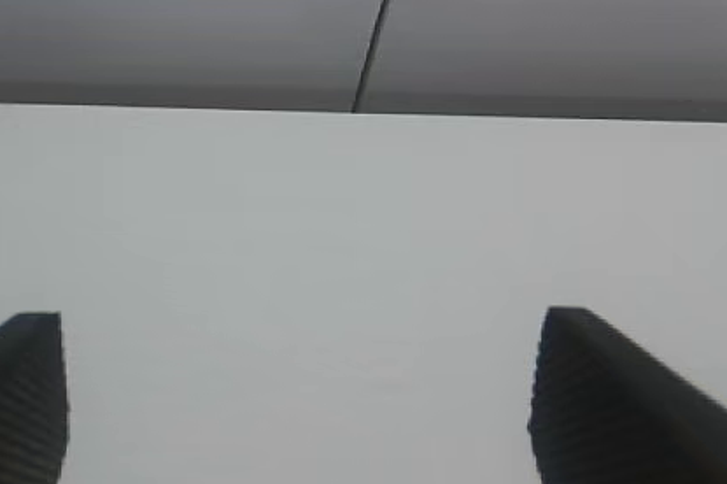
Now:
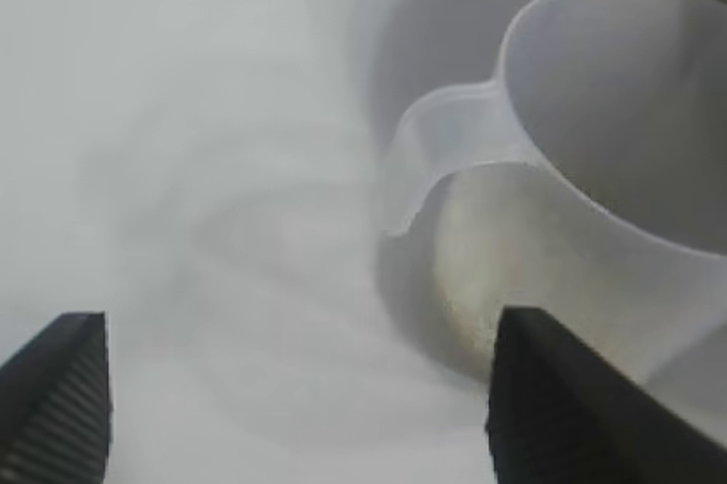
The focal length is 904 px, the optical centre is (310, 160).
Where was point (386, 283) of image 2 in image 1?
out of view
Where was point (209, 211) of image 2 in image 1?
out of view
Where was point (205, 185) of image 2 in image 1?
out of view
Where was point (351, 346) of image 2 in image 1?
out of view
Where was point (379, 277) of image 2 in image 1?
out of view
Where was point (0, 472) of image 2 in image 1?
on the gripper
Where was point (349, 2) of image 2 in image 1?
out of view
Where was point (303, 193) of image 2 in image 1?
out of view
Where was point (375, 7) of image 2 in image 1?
out of view
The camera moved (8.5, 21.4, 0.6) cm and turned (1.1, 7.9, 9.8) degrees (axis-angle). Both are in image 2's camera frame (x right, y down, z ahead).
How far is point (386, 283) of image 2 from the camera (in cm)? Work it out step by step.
Match in image 1: out of view, so can't triangulate
Depth by eye ≈ 22.6 cm
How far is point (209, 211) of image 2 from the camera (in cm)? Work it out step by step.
Match in image 1: out of view, so can't triangulate
Depth by eye ≈ 23.2 cm
